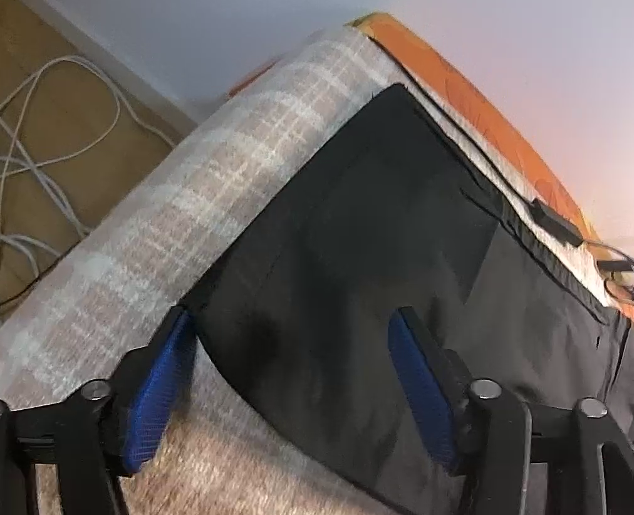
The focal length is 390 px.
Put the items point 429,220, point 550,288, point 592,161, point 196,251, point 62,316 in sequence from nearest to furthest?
point 62,316 < point 196,251 < point 429,220 < point 550,288 < point 592,161

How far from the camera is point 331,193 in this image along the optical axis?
16.9cm

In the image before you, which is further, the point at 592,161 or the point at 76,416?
the point at 592,161

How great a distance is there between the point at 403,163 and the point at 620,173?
1.054ft

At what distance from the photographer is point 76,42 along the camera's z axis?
495 mm

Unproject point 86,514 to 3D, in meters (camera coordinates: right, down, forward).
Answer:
(-0.036, 0.044, 0.045)

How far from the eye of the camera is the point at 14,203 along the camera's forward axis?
1.337ft

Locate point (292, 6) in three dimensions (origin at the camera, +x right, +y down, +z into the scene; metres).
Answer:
(-0.024, -0.267, 0.350)

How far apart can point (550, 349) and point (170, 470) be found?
8.79 inches

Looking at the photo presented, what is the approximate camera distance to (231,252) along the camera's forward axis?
0.136m

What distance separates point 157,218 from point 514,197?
0.830ft

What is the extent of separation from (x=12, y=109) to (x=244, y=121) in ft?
1.714

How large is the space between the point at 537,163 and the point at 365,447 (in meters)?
0.346

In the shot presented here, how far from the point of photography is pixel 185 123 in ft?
1.809

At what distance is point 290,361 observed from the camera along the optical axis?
13.1cm

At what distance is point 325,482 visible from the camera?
12.2 centimetres

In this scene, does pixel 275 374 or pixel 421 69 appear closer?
pixel 275 374

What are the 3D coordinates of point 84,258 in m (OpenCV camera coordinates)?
(-0.084, 0.002, 0.123)

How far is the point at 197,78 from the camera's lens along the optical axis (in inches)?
18.74

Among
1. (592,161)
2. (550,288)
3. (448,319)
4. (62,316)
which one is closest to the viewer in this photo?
(62,316)

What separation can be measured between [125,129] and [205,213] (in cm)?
49.6

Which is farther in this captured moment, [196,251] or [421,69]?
[421,69]

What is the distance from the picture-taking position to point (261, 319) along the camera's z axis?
0.132m
